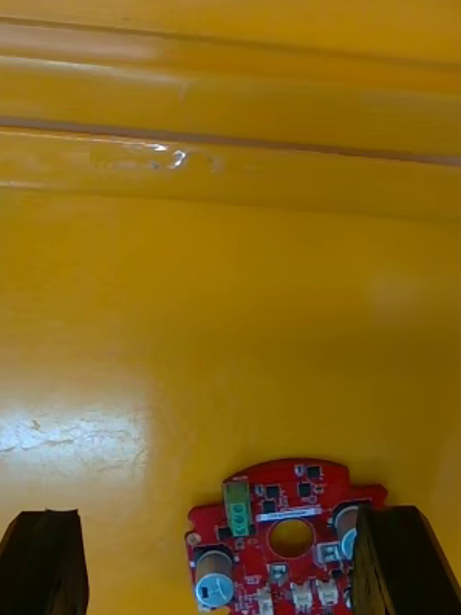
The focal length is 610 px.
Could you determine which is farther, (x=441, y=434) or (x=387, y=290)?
(x=441, y=434)

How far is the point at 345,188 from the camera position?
14.9 cm

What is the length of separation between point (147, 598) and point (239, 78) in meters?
0.25

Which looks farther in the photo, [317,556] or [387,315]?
[317,556]

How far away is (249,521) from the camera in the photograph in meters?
0.26

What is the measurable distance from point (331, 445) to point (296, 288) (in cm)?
7.5

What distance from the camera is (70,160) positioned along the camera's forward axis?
143 mm

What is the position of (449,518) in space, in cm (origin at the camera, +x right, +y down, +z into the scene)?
(9.9, 9.4, 28.5)

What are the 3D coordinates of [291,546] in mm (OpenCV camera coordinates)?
(27, 104, 279)

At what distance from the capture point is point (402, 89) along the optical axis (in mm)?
139

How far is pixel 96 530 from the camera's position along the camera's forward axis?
27.9 centimetres

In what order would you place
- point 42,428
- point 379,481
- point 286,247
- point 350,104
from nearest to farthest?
point 350,104 → point 286,247 → point 42,428 → point 379,481

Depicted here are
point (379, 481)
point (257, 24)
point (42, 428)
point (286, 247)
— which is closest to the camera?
point (257, 24)

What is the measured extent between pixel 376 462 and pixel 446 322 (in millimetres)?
70

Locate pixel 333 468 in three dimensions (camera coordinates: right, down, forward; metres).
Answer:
(0.044, 0.067, 0.266)

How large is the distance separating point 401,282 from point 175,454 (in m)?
0.12

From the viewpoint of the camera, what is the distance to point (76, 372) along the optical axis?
0.797ft

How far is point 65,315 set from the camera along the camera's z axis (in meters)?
0.23

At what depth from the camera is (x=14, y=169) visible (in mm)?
144

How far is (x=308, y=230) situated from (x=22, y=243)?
0.342 ft

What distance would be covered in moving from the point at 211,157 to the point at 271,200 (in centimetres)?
1.9

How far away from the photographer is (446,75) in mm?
197

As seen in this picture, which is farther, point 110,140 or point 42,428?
point 42,428
